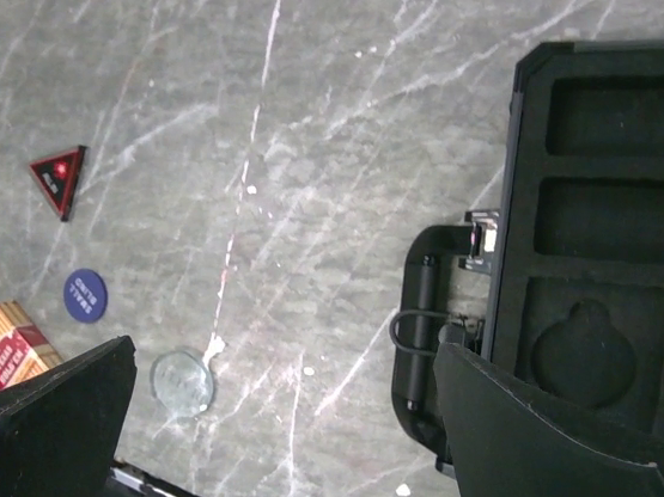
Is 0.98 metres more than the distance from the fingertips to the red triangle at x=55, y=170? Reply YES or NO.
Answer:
YES.
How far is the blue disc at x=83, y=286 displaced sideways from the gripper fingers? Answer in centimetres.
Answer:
Left by 18.9 centimetres.
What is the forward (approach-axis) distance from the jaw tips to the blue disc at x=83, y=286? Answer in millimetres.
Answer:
211 millimetres.
